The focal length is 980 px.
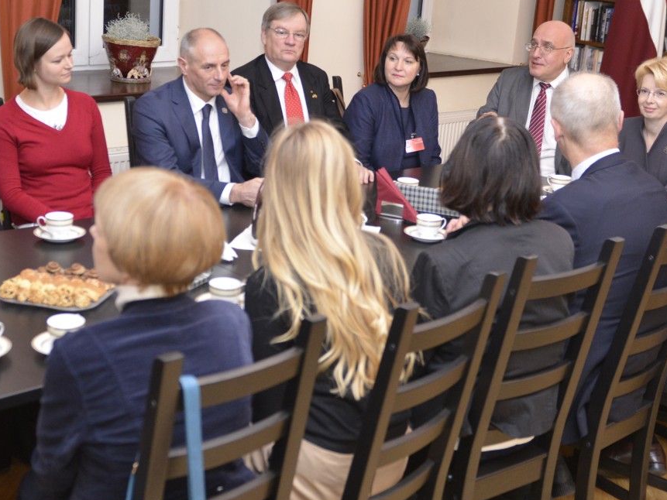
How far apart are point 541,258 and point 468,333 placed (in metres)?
0.43

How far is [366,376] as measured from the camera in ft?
6.37

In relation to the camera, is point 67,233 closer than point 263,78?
Yes

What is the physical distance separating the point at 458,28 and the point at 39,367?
17.3 ft

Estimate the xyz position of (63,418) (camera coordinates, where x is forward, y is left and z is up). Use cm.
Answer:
(160, 44, -28)

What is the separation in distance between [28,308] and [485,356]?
105 centimetres

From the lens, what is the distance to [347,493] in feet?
6.30

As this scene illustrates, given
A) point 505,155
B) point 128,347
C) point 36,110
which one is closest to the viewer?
point 128,347

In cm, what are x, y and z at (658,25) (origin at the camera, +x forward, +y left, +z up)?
(557, -183, 127)

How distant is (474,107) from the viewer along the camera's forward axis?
6340mm

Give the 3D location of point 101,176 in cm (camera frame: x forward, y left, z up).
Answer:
(364, 88, 28)

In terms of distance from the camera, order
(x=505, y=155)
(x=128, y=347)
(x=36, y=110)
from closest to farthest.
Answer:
(x=128, y=347), (x=505, y=155), (x=36, y=110)

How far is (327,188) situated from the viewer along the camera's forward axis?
189 cm

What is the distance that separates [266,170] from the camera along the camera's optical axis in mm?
1970

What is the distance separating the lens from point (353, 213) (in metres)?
1.96

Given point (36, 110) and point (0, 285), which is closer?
point (0, 285)

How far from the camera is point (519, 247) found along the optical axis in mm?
2282

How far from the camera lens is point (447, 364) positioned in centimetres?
201

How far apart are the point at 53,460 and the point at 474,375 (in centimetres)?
88

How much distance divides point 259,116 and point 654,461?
200 cm

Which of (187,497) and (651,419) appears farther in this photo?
(651,419)

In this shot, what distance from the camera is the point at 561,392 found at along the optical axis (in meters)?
2.45

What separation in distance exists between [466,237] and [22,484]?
3.69ft
